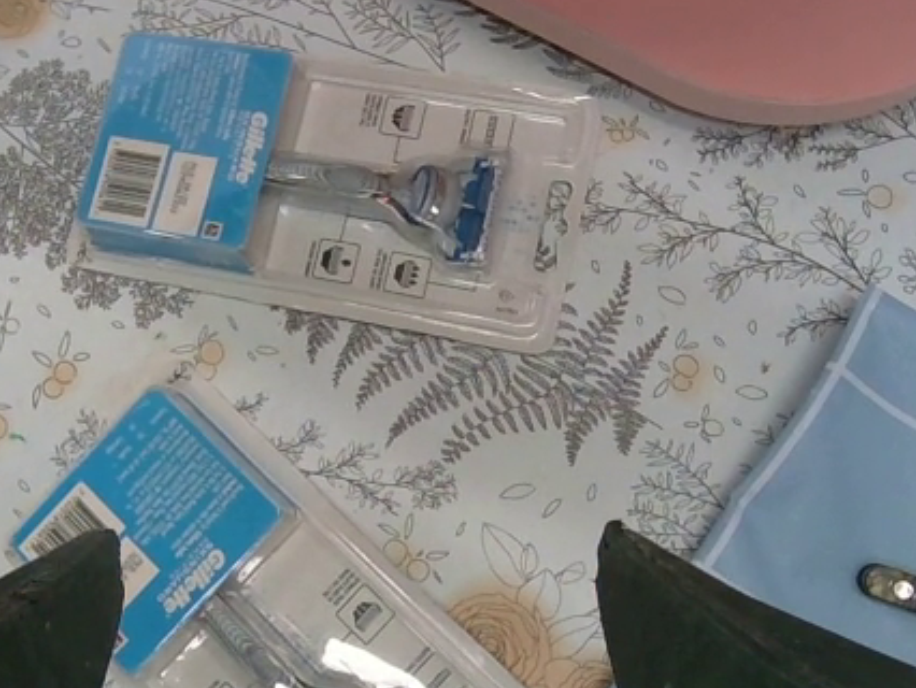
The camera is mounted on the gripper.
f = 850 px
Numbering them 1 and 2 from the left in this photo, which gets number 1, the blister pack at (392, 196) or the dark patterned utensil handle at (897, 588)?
the blister pack
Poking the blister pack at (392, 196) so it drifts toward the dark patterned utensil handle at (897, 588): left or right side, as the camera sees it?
left
